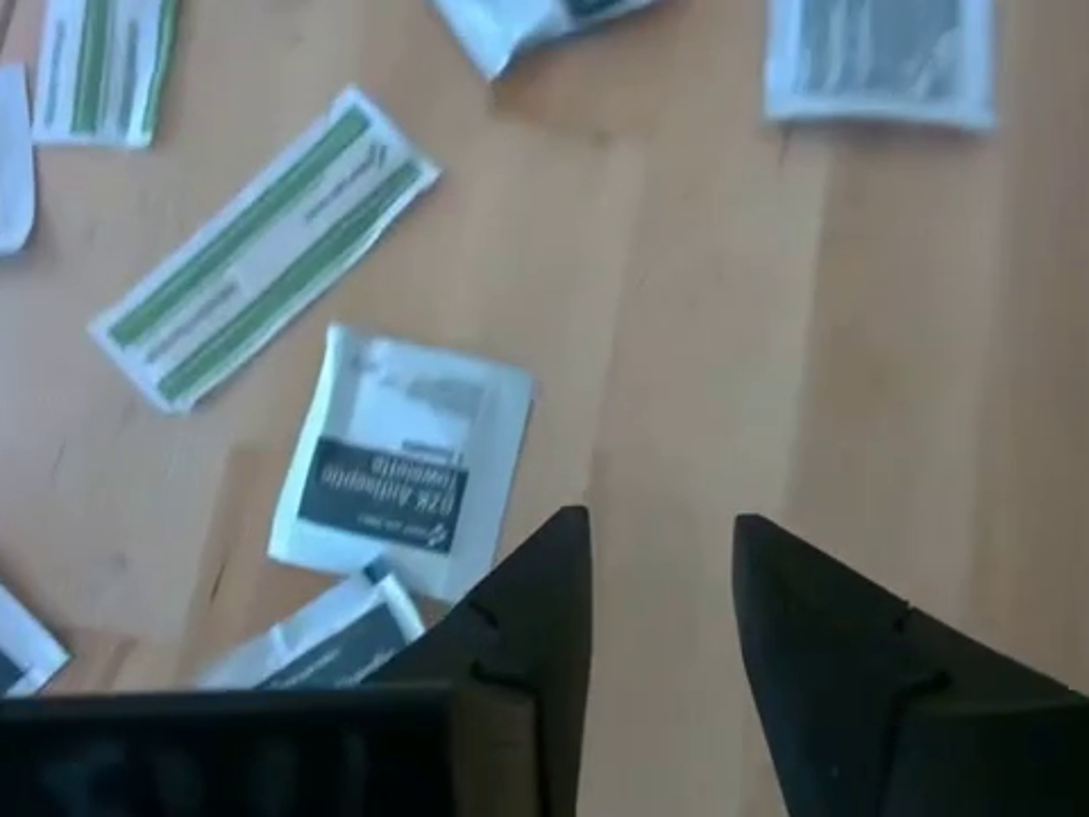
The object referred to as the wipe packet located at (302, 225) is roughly 9.0 cm long.
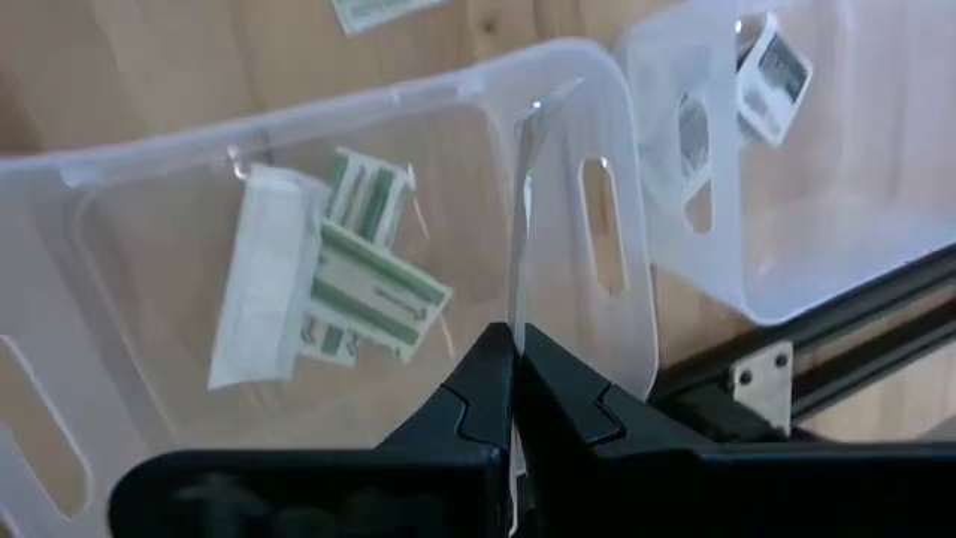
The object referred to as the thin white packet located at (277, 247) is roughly 8.8 cm long.
